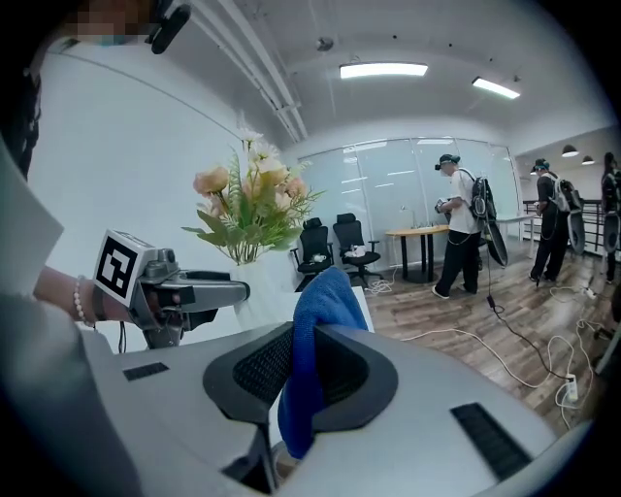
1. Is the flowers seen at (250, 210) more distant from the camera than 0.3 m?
No
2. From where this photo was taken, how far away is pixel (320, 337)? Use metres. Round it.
It's about 0.09 m away.
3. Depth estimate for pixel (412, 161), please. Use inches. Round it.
It's about 82 in away.
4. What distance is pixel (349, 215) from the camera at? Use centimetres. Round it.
Around 243 cm.
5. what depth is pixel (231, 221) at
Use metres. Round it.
About 0.15 m.
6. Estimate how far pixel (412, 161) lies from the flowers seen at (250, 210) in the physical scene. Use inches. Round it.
I'd say 124 in.
